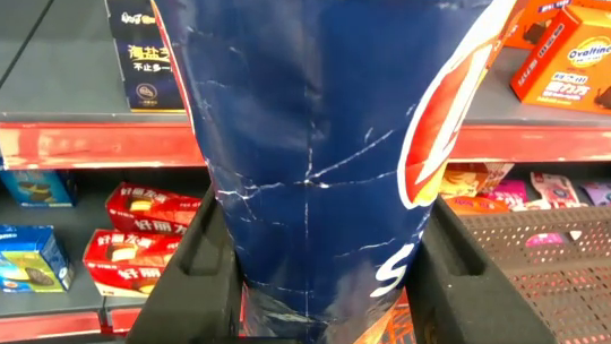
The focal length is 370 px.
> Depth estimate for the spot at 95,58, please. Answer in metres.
Its depth is about 0.327 m.
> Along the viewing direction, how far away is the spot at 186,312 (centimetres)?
Somewhere near 7.1 cm.
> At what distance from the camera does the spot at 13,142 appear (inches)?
11.4 in or so.
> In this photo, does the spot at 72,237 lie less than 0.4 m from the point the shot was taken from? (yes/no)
No
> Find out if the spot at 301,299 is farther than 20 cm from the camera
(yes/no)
No
